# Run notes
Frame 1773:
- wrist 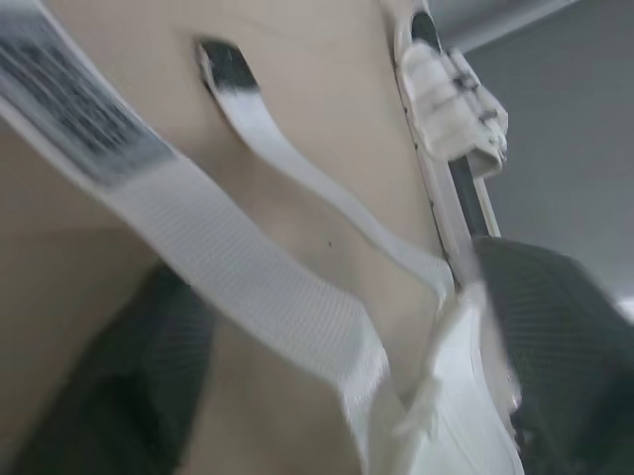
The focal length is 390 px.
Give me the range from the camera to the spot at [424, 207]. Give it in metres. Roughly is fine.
0.33 m
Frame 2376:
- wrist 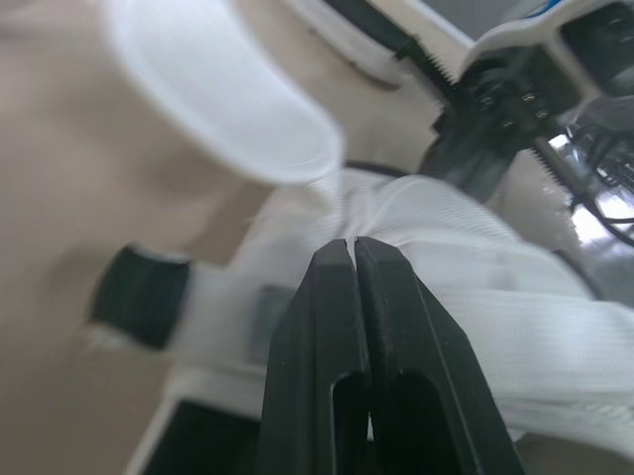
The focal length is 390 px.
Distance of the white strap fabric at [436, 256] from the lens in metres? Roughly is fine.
0.10 m
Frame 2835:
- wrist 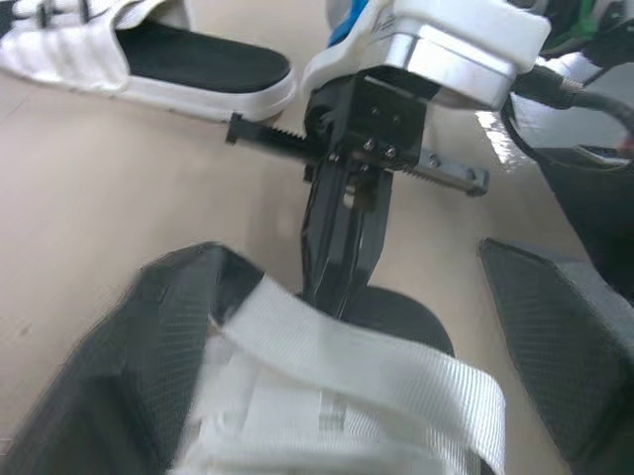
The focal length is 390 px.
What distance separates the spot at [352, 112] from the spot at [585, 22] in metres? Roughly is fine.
0.18 m
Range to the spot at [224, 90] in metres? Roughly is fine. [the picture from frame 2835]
0.28 m
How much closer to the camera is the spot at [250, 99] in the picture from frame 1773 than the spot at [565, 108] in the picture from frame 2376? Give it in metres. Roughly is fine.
0.06 m
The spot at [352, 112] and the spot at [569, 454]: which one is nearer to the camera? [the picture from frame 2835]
the spot at [569, 454]
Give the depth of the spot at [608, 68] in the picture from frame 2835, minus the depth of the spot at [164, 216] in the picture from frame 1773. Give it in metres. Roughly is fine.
0.21 m
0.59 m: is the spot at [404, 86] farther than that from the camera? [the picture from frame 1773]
no
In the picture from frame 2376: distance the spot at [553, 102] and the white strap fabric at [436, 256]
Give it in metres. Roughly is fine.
0.13 m
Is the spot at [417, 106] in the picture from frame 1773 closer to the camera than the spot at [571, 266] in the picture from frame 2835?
no
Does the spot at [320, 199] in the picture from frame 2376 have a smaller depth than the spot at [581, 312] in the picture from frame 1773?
no
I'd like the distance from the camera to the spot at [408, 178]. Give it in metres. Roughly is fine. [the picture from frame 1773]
0.31 m
